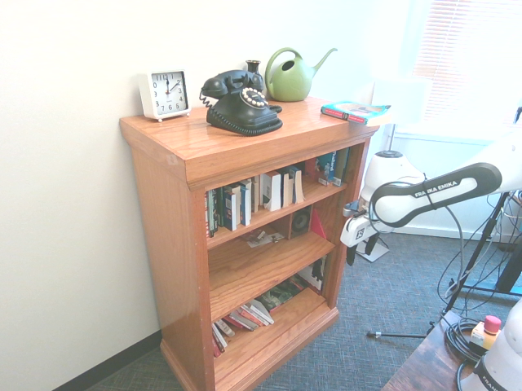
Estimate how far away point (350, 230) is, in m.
0.86
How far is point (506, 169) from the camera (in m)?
0.58
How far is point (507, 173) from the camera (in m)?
0.58
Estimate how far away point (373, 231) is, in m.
0.93
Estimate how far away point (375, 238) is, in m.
0.97
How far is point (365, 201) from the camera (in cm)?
85.6
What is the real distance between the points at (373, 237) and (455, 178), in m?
0.39
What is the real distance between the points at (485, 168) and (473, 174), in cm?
2.2
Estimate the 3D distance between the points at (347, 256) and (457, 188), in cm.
40.0
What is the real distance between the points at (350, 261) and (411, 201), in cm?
32.7
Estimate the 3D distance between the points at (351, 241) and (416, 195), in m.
0.24
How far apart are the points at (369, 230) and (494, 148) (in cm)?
37.6
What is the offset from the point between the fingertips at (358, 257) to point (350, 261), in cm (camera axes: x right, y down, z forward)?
-3.5, 0.3, -3.7
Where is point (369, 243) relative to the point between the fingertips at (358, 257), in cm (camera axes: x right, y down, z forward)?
3.4, -4.2, 0.5
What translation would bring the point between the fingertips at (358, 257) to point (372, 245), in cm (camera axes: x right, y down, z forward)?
4.1, -3.8, -0.4
